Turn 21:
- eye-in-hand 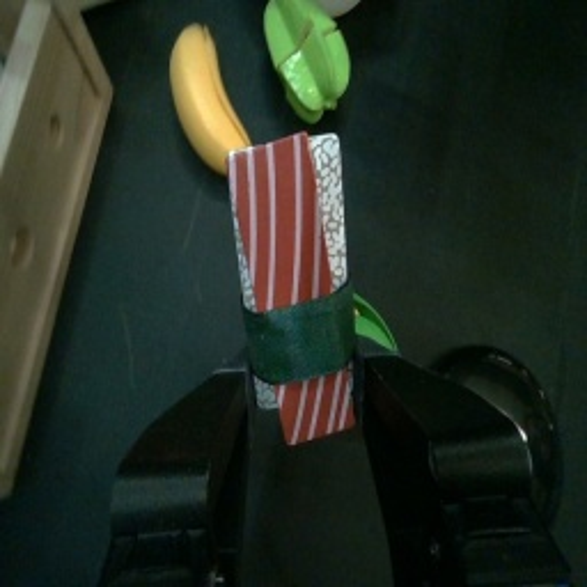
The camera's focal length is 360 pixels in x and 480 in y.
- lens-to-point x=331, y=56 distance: 23.1 cm.
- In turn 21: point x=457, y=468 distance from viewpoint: 7.2 cm.
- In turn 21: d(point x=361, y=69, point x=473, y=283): 15.5 cm.
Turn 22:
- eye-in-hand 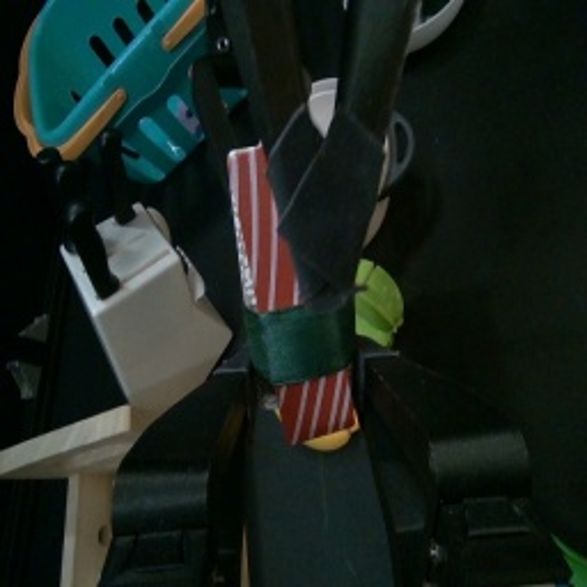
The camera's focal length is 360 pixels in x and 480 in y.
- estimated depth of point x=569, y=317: 24.9 cm.
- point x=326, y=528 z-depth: 27.4 cm.
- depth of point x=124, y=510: 6.9 cm.
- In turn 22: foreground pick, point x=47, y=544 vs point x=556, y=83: Point x=556, y=83.
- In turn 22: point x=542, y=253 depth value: 26.6 cm.
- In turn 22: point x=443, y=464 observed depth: 7.2 cm.
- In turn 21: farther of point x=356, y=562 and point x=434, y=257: Point x=434, y=257.
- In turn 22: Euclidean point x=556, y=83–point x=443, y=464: 33.0 cm.
